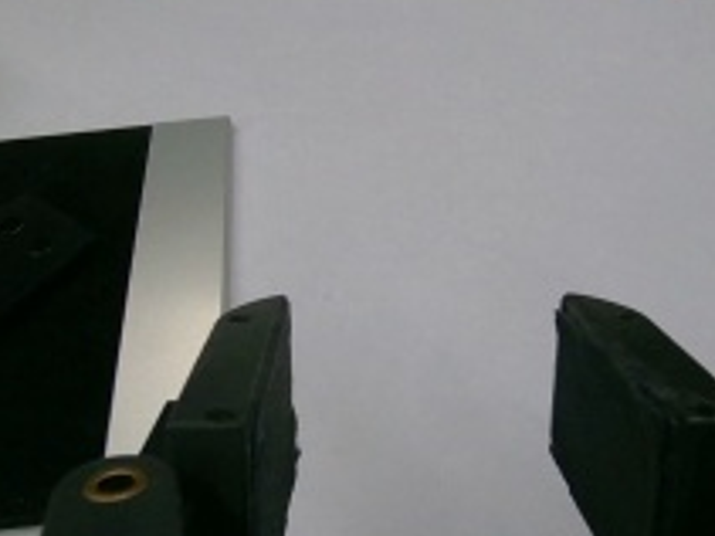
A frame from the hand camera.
[request] The spot at [421, 476] is how far from the camera? (Unit: cm) Answer in JSON.
[reply] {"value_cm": 18.1}
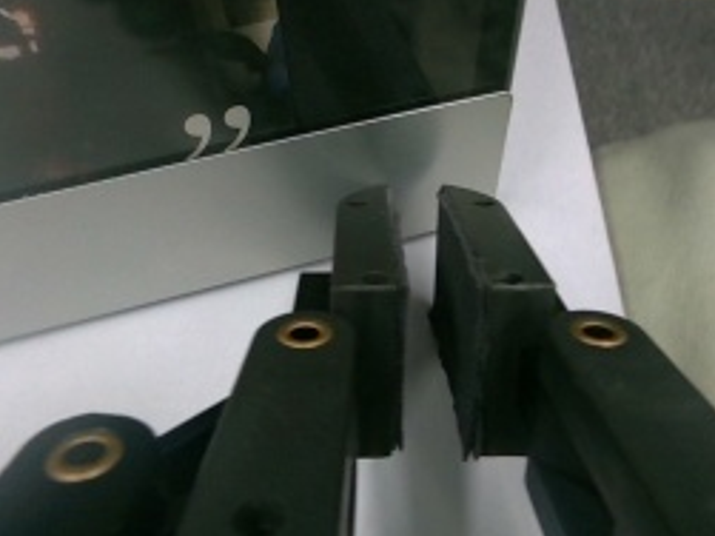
[request] The spot at [186, 152] is how far from the camera? (Unit: cm) Answer in JSON.
[reply] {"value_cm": 8.5}
